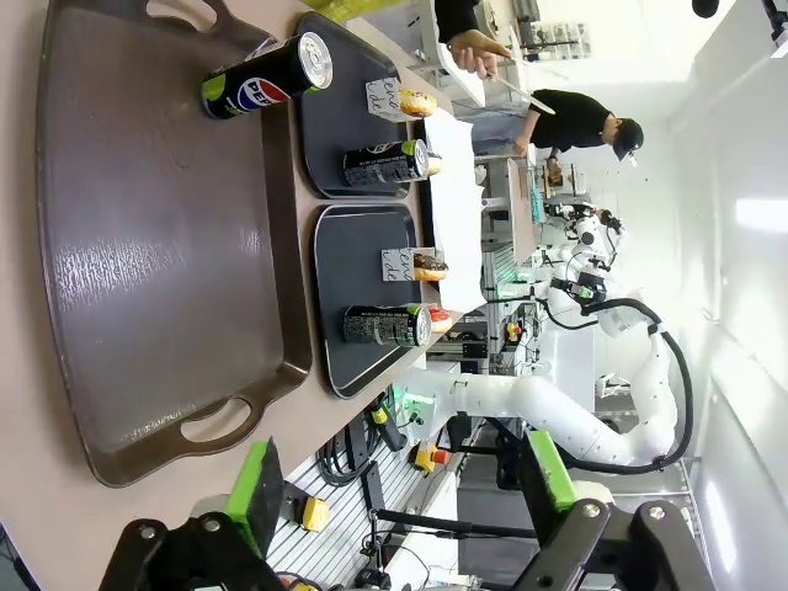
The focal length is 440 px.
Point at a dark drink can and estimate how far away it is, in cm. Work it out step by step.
Position in the image: (398, 325)
Edges: (344, 325), (430, 325)
Size in pixels = 430 - 344 = 86 px
Actual size ≈ 11.9 cm
Distance = focal length * actual size / size in pixels = 440 * 11.9 / 86 = 60.9 cm
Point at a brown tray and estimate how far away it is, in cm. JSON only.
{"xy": [168, 222], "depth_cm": 32.8}
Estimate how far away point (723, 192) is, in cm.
262.8
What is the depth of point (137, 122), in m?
0.286
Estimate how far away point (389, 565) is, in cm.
103.0
